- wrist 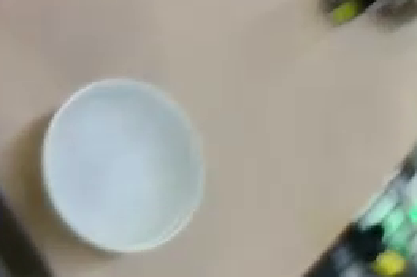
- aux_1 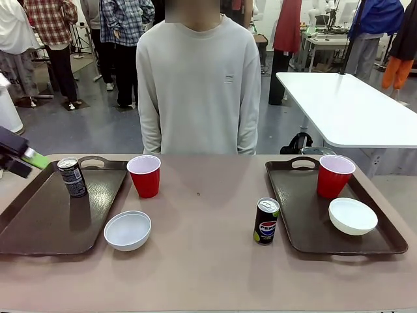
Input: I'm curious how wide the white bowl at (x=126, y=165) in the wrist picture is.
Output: Around 4.6 in.
